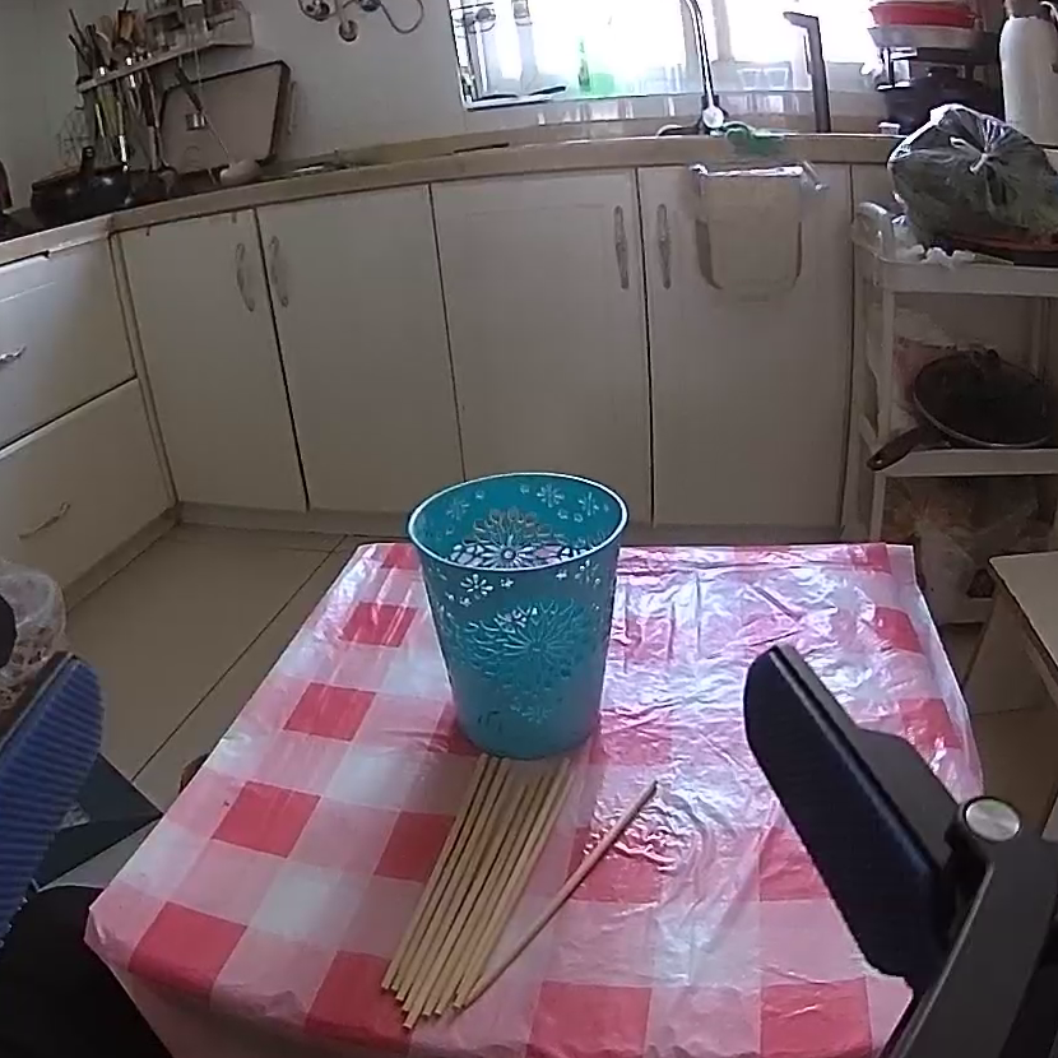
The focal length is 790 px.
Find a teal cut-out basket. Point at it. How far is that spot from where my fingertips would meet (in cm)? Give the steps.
Where the fingertips would meet: pixel (432, 655), depth ≈ 12.9 cm
Teal cut-out basket: pixel (482, 533), depth ≈ 53.8 cm
Forward = object depth - fingertip depth = 53.8 - 12.9 = 40.9 cm
Right of the fingertips ≈ 3.8 cm
Down from the fingertips ≈ 2.8 cm
Distance = √(forward² + right² + down²) = √(40.9² + 3.8² + 2.8²) = 41.2 cm
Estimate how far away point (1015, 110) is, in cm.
98.1
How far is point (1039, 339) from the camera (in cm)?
101.6
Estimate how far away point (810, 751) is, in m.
0.086
